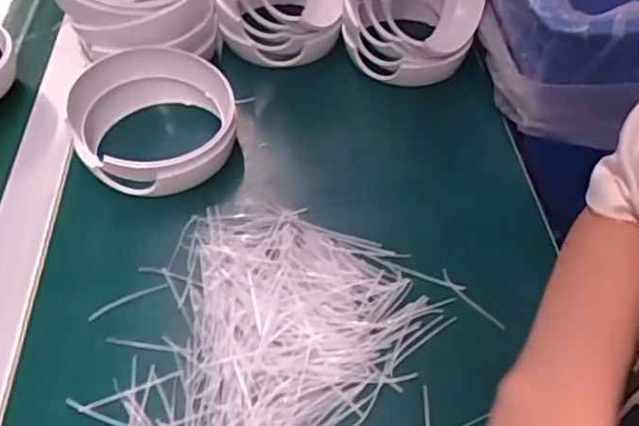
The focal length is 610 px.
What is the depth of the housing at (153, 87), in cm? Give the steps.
Opposite edges: (66, 119), (236, 119)
Physical size ≈ 12.9 cm
Size in the image = 236 - 66 = 170 px
Distance from the camera = focal length * physical size / size in the image = 610 * 12.9 / 170 = 46.3 cm
